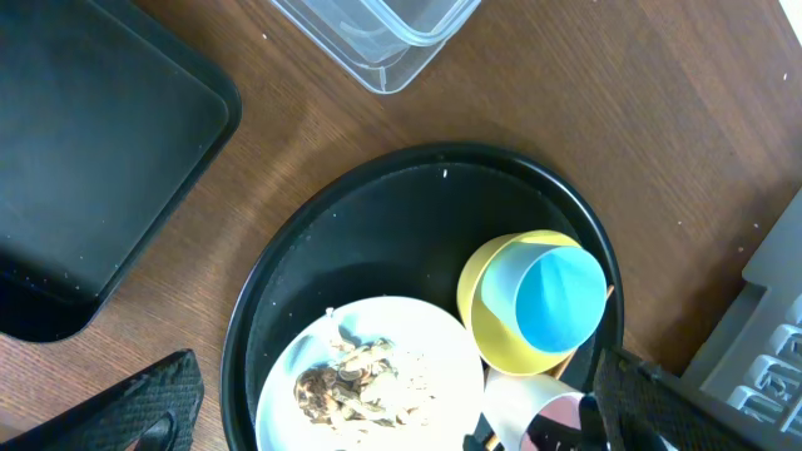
If the light-blue cup were dragged vertically to the bottom of the photo, would the bottom-right quarter contain it? yes
Would turning the camera right reduce the error in centring the light-blue cup? yes
